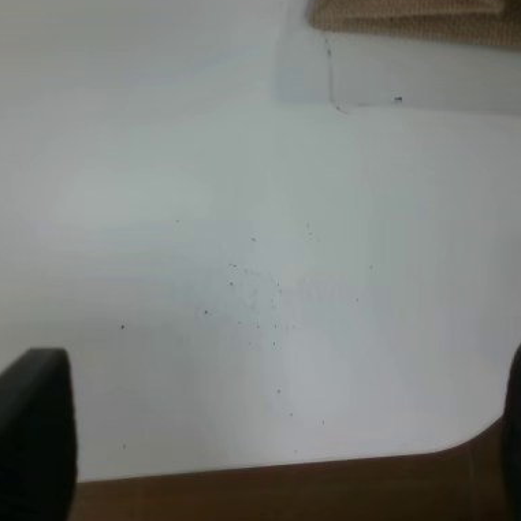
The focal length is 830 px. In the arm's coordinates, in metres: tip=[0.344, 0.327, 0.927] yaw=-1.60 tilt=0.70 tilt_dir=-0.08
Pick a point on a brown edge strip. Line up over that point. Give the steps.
Brown edge strip: pixel (274, 491)
Spot straight below the gripper: (251, 439)
Offset right in the image ≈ 0.009 m
Offset up in the image ≈ -0.019 m
Image right, in the arm's axes = (cos(yaw), sin(yaw)) = (cos(-1.60), sin(-1.60)) = (-0.029, -1.000)
Image up, in the arm's axes = (-sin(yaw), cos(yaw)) = (1.000, -0.029)
Move = offset right × image right + offset up × image up = 0.009 × (-0.029, -1.000) + (-0.019) × (1.000, -0.029) = (-0.019, -0.008) m
Target = tip + move = (0.344, 0.327) + (-0.019, -0.008) = (0.325, 0.319) m
Length of the move = √((-0.019)² + (-0.008)²) = 0.021 m
Already lined up (within 0.02 m)? 0.021 ≥ 0.02, so no
